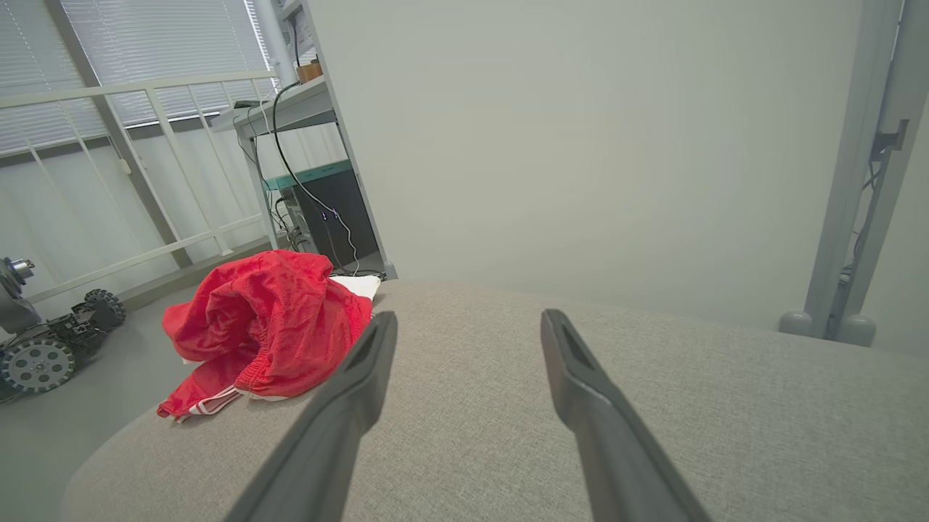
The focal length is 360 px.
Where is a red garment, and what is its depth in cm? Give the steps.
Pixel: (272, 321)
Opposite edges: (243, 259), (273, 400)
Size in pixels = sqrt((273 - 243)^2 + (400 - 259)^2) = 144 px
Actual size: about 13.9 cm
Depth = focal length * actual size / size in pixels = 360 * 13.9 / 144 = 34.8 cm
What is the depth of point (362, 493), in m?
0.232
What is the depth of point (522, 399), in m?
0.280
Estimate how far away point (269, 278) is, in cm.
33.0
